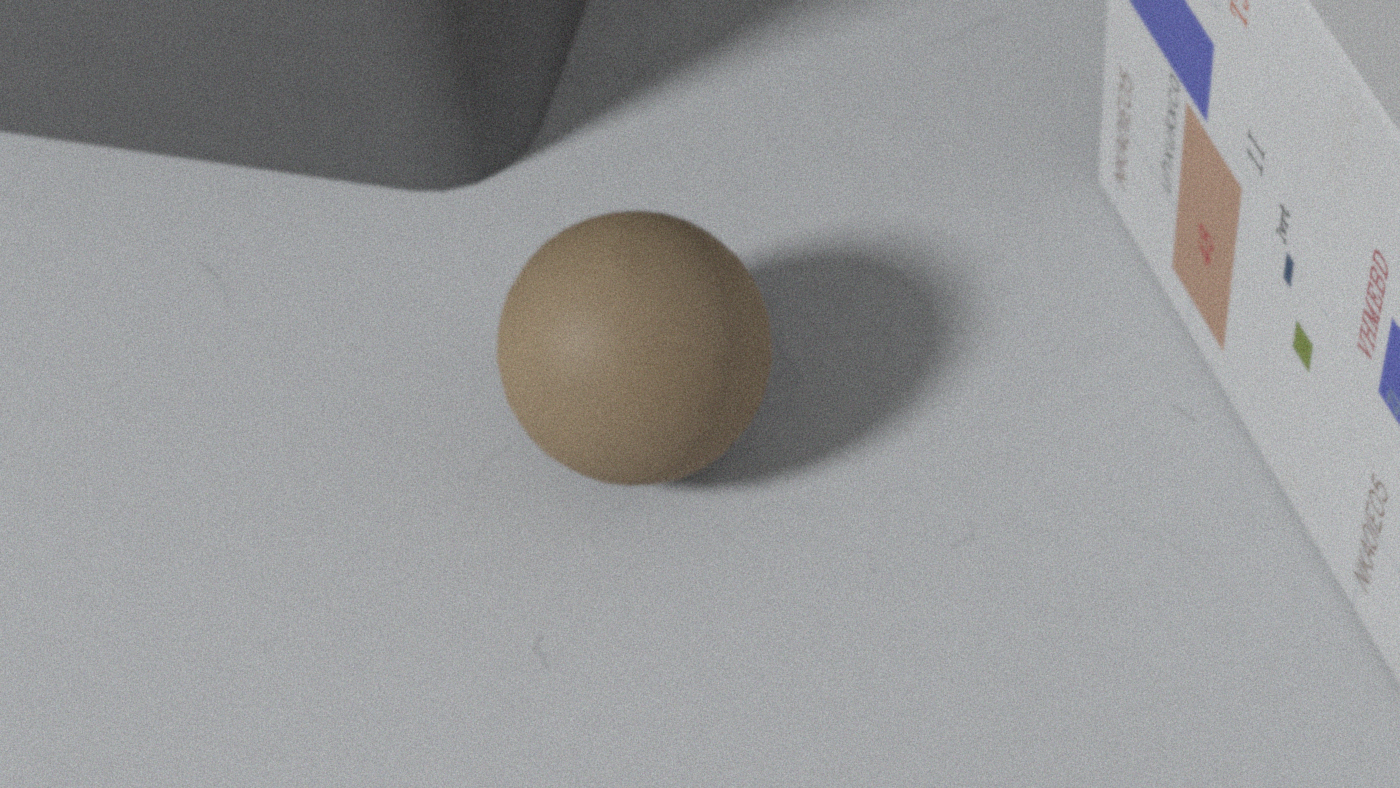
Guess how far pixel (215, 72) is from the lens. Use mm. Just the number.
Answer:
490
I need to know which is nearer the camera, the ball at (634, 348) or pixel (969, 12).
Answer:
ball at (634, 348)
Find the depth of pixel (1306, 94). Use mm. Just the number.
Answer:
391
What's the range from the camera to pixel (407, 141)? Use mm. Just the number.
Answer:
493
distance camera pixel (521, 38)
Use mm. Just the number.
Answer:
490
